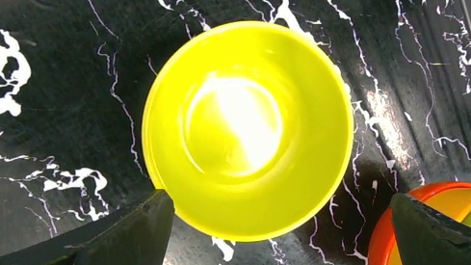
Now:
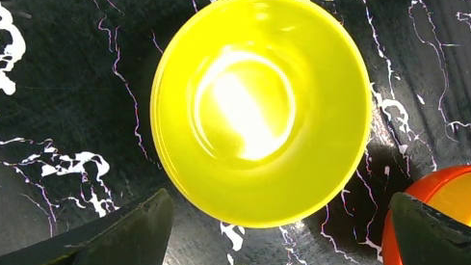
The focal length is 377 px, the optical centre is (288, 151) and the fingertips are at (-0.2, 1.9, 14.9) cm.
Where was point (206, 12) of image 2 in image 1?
[197, 39]
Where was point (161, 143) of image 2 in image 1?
[151, 162]
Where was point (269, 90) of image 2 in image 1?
[256, 109]
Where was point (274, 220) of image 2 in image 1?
[263, 232]
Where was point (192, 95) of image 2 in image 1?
[183, 115]
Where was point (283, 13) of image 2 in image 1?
[268, 40]
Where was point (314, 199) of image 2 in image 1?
[301, 212]
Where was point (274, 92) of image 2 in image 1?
[261, 111]
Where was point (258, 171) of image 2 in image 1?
[246, 186]
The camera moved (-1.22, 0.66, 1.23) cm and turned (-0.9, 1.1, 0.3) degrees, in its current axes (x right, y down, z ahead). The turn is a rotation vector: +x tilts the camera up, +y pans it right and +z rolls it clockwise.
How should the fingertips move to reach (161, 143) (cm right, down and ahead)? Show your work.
Match in image 1: (151, 162)
Lens distortion: small
Without the rotation = (151, 162) rotated by (0.9, -1.1, -0.3) degrees = (143, 157)
Shift in x = 143 − 161 = -18 px
Pixels from centre = 143 − 288 = -145 px
Depth = (focal length × move right − pixels from centre × move ahead) / shift = (377 × (-1.22) − (-145) × 1.23) / (-18) = (-459.94 − (-178.35)) / (-18) = -281.59 / (-18) = 15.6 cm
Right of the camera = (x − centre x) × depth / focal length = (161 − 288) × 15.6 / 377 = -5.3 cm
Down from the camera = (y − centre y) × depth / focal length = (143 − 151) × 15.6 / 377 = -0.3 cm
Offset = (right, down, depth) − fingertips = (-5.3, -0.3, 15.6) − (-0.2, 1.9, 14.9) = (-5.1, -2.2, 0.7) cm
Between the fingers? no
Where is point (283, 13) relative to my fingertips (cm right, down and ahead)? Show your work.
Match in image 1: (268, 40)
Lens distortion: small
Without the rotation = (268, 40) rotated by (0.9, -1.1, -0.3) degrees = (260, 34)
Shift in x = 260 − 283 = -23 px
Pixels from centre = 260 − 288 = -28 px
Depth = (focal length × move right − pixels from centre × move ahead) / shift = (377 × (-1.22) − (-28) × 1.23) / (-23) = (-459.94 − (-34.44)) / (-23) = -425.5 / (-23) = 18.5 cm
Right of the camera = (x − centre x) × depth / focal length = (283 − 288) × 18.5 / 377 = -0.2 cm
Down from the camera = (y − centre y) × depth / focal length = (13 − 151) × 18.5 / 377 = -6.8 cm
Offset = (right, down, depth) − fingertips = (-0.2, -6.8, 18.5) − (-0.2, 1.9, 14.9) = (0.0, -8.7, 3.6) cm
Between the fingers? no
